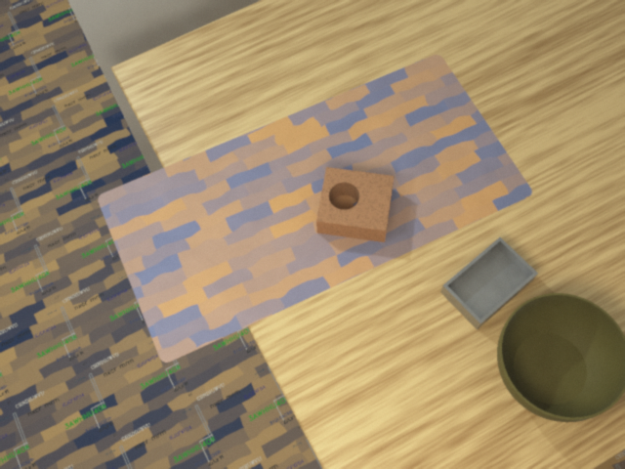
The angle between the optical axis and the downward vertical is 24 deg.
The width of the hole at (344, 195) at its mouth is 40 mm.
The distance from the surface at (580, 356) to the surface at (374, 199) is 314 mm.
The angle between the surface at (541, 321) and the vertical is 39 deg.
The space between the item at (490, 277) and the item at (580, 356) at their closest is 25 mm.
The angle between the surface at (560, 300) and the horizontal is 84 deg.
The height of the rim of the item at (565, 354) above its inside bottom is 64 mm.
